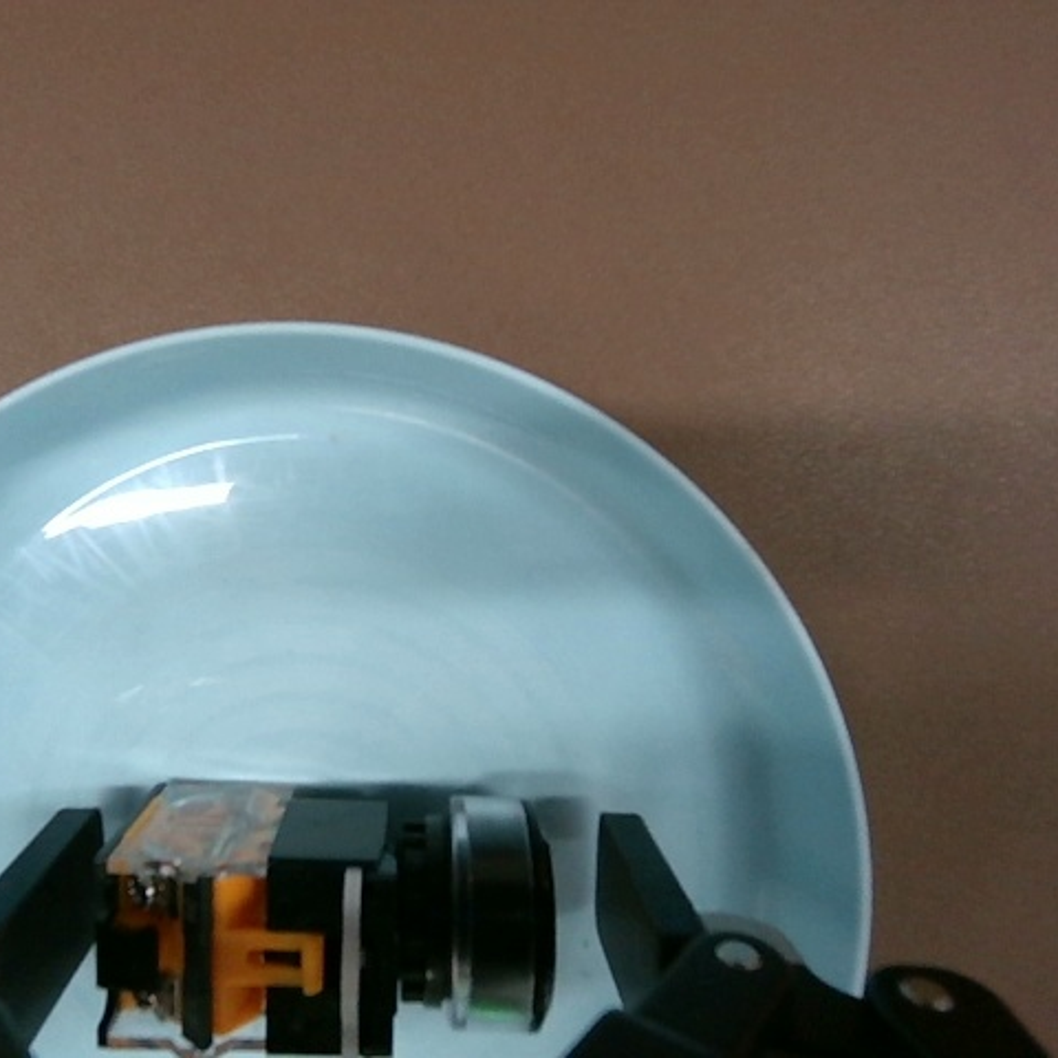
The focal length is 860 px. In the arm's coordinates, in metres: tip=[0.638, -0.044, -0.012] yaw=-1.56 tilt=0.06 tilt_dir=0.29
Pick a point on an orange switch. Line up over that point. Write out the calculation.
Orange switch: at (318, 924)
Going straight down, the gripper lands at: (350, 861)
Offset right in the image ≈ -0.001 m
Offset up in the image ≈ 0.009 m, ignoring height (the point only appears below the landing spot because of the viewpoint)
Image right, in the arm's axes = (cos(yaw), sin(yaw)) = (cos(-1.56), sin(-1.56)) = (0.011, -1.000)
Image up, in the arm's axes = (-sin(yaw), cos(yaw)) = (1.000, 0.011)
Move = offset right × image right + offset up × image up = -0.001 × (0.011, -1.000) + 0.009 × (1.000, 0.011) = (0.009, 0.001) m
Goal = tip + move = (0.638, -0.044) + (0.009, 0.001) = (0.647, -0.043) m
Length of the move = √(0.009² + 0.001²) = 0.009 m
Lined up to begin with (within 0.02 m)? 0.009 < 0.02, so yes
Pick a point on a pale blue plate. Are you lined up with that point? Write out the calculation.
Pale blue plate: at (309, 552)
Going straight down, the gripper lands at: (350, 861)
Offset right in the image ≈ -0.004 m
Offset up in the image ≈ 0.061 m
Image right, in the arm's axes = (cos(yaw), sin(yaw)) = (cos(-1.56), sin(-1.56)) = (0.011, -1.000)
Image up, in the arm's axes = (-sin(yaw), cos(yaw)) = (1.000, 0.011)
Move = offset right × image right + offset up × image up = -0.004 × (0.011, -1.000) + 0.061 × (1.000, 0.011) = (0.061, 0.005) m
Goal = tip + move = (0.638, -0.044) + (0.061, 0.005) = (0.699, -0.039) m
Length of the move = √(0.061² + 0.005²) = 0.061 m
Lined up (within 0.02 m)? 0.061 ≥ 0.02, so no
